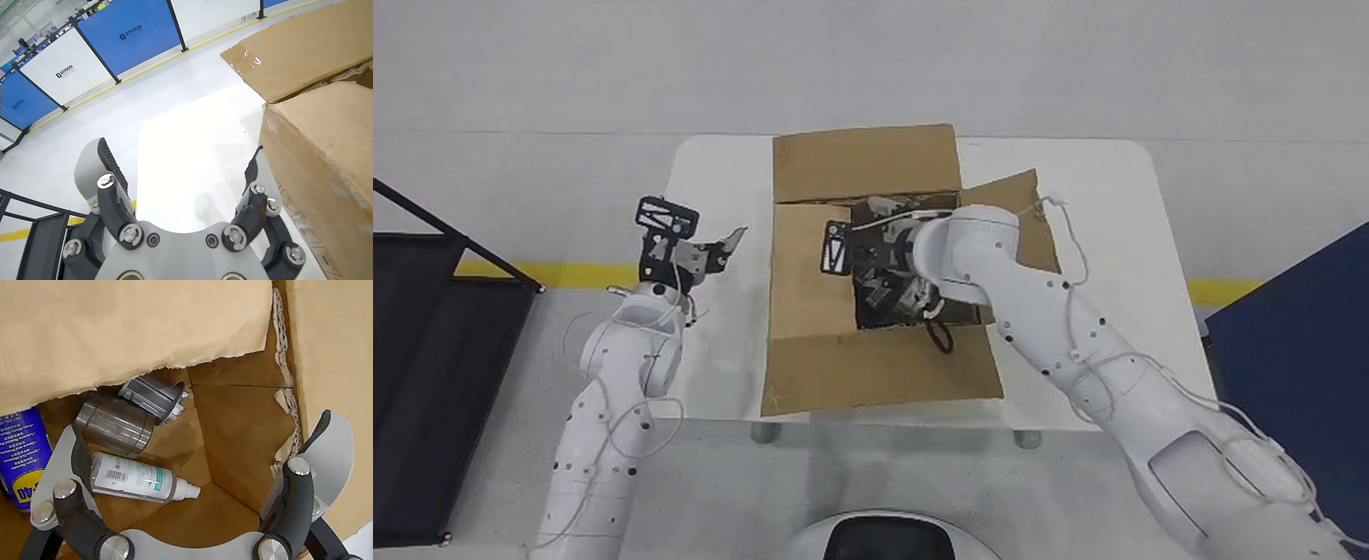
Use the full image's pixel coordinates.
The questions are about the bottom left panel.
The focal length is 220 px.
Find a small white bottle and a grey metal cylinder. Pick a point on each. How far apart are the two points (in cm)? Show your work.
Small white bottle: pixel (137, 482), depth ≈ 22.8 cm
Grey metal cylinder: pixel (116, 425), depth ≈ 20.3 cm
Gap across the image ≈ 6.2 cm
Depth gap = 22.8 - 20.3 = 2.5 cm
Straight-line distance = √(gap across the image² + depth gap²) = √(6.2² + 2.5²) = 6.7 cm
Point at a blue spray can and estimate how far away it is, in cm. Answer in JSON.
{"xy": [21, 461], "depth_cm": 17.7}
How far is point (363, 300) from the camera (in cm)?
15.0
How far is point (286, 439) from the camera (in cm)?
17.5
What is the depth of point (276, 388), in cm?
16.7
